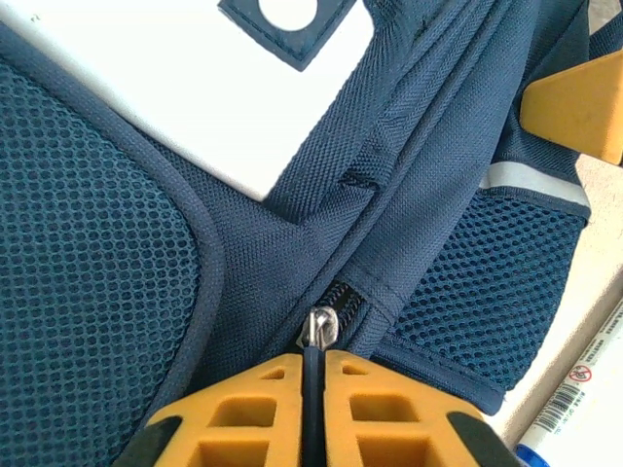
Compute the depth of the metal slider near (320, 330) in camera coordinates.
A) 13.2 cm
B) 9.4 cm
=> B) 9.4 cm
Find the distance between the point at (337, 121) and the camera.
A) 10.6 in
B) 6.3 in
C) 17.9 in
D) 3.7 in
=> D) 3.7 in
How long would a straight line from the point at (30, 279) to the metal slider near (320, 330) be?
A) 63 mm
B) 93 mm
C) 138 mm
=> A) 63 mm
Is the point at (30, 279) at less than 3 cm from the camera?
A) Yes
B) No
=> B) No
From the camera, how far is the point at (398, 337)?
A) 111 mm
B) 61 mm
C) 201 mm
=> A) 111 mm
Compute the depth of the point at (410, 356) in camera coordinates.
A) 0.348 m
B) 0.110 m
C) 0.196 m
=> B) 0.110 m
